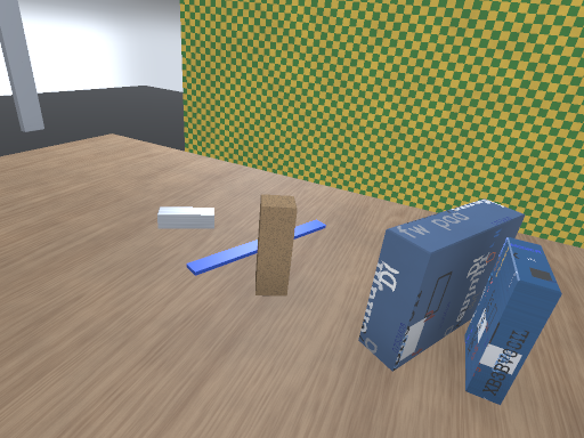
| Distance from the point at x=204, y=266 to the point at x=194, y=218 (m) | 0.081 |
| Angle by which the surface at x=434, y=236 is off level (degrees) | 0 |
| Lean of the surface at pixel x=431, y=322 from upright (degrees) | 0 |
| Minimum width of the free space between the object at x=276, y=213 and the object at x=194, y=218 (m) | 0.102 |
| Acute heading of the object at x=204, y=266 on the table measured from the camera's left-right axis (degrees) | 42 |
